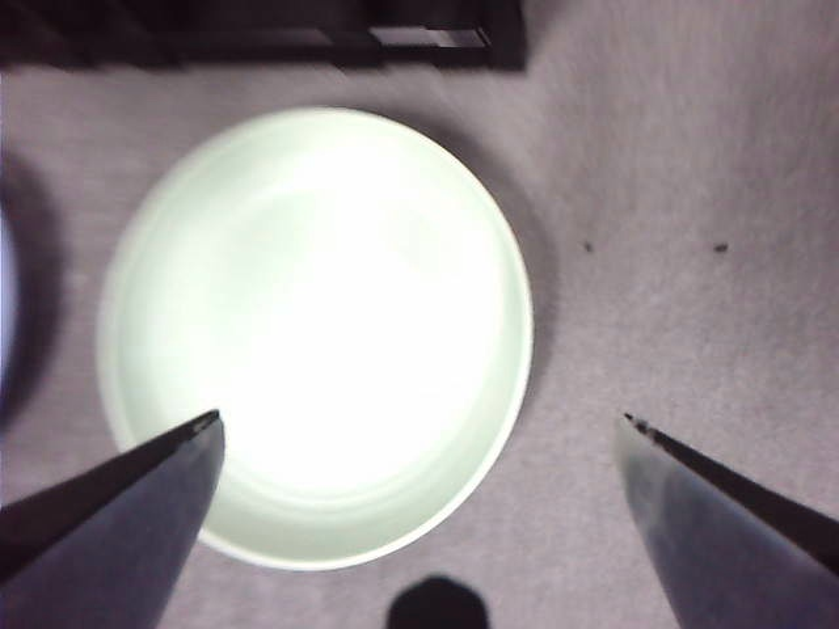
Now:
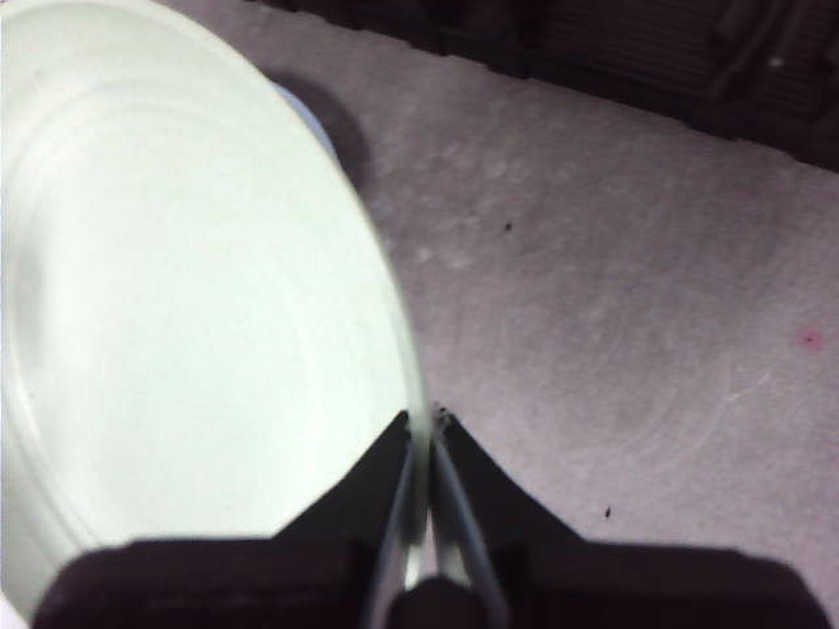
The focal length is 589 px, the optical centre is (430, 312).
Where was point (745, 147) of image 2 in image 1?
[389, 72]
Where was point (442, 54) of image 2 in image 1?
[83, 69]
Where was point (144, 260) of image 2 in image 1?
out of view
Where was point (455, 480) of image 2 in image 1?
on the gripper
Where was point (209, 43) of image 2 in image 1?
out of view
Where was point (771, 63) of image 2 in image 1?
out of view
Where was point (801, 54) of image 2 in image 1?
out of view
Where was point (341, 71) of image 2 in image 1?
out of view
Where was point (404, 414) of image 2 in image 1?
on the gripper
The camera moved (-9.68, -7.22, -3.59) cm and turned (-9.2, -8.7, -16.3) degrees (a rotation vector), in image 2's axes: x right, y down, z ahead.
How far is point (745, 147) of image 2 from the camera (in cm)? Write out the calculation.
Match in image 1: (389, 72)
Lens distortion: small
Without the rotation = (389, 72) rotated by (9.2, 8.7, 16.3) degrees = (568, -38)
Disparity in y = -38 - 147 = -185 px
Pixels from centre = -38 - 312 = -350 px
Depth = (focal length * move down - pixels from centre * move ahead) / disparity = (589 * (-7.22) - (-350) * (-3.59)) / (-185) = (-4252.58 - 1256.5) / (-185) = -5509.08 / (-185) = 29.8 cm
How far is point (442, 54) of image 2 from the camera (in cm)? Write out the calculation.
Match in image 1: (83, 69)
Lens distortion: small
Without the rotation = (83, 69) rotated by (9.2, 8.7, 16.3) degrees = (262, -109)
Disparity in x = 262 - 442 = -180 px
Pixels from centre = 262 - 430 = -168 px
Depth = (focal length * move right - pixels from centre * move ahead) / disparity = (589 * (-9.68) - (-168) * (-3.59)) / (-180) = (-5701.52 - 603.12) / (-180) = -6304.64 / (-180) = 35.0 cm
